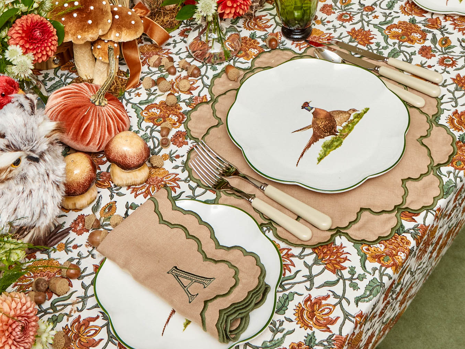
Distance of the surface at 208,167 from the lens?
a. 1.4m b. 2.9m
a
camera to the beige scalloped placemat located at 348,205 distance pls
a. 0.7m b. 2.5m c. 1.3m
c
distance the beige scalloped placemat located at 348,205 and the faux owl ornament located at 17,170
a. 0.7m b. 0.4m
b
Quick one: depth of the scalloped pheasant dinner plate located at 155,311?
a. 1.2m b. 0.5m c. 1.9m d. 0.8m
a
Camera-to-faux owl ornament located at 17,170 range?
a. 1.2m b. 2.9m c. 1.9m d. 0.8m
a
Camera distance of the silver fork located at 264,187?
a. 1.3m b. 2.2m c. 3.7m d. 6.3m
a
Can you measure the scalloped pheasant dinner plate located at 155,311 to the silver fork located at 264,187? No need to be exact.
0.2m
